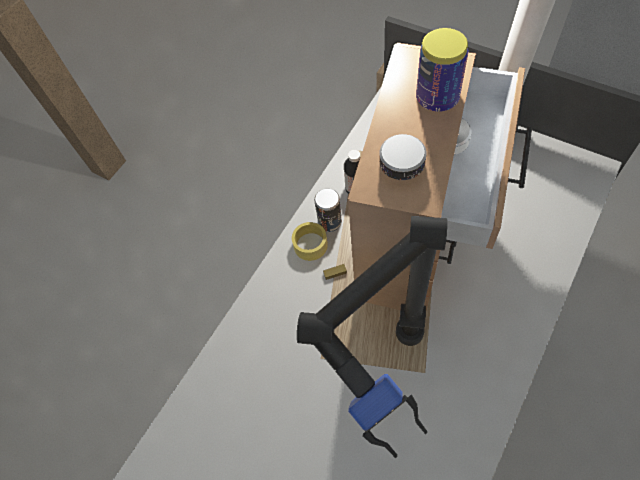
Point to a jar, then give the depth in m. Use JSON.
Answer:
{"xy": [441, 69], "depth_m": 0.993}

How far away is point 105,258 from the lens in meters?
2.609

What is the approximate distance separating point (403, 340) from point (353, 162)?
47.6 centimetres

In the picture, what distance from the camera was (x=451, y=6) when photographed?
127.14 inches

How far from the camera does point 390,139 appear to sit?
102.8 cm

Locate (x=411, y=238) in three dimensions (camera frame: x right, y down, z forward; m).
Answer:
(0.145, -0.002, 0.881)

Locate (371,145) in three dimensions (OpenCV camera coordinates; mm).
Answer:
(99, -181, 1069)

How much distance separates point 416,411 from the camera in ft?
2.921

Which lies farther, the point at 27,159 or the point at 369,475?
the point at 27,159

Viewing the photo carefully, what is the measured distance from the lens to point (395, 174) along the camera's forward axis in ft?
3.307

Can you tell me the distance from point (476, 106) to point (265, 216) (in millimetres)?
1568

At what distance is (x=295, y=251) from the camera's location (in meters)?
1.489

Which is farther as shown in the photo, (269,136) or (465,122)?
(269,136)

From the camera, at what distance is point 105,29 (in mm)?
3386

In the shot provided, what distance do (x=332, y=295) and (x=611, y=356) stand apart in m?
1.391

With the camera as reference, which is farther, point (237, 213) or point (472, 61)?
point (237, 213)

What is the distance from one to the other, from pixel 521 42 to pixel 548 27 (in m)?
2.148

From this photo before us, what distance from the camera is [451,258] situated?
139.7cm
